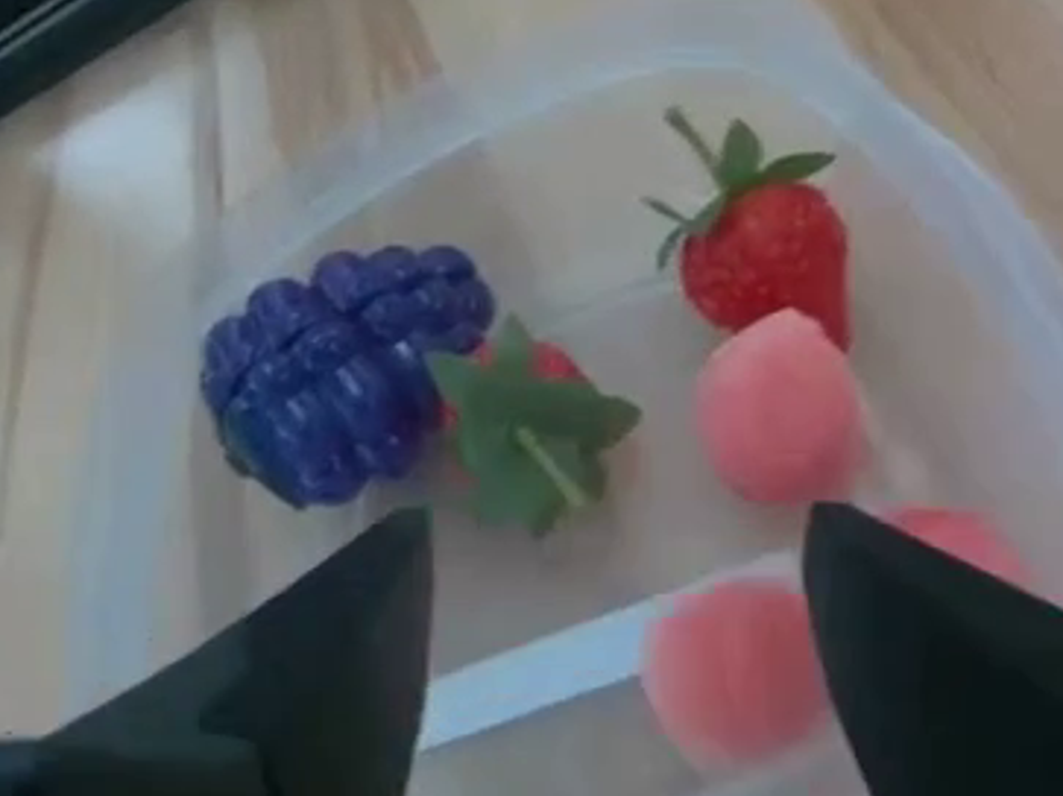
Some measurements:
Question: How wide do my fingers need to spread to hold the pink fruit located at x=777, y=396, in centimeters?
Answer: 2.6

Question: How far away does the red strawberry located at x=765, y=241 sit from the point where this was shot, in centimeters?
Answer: 16.8

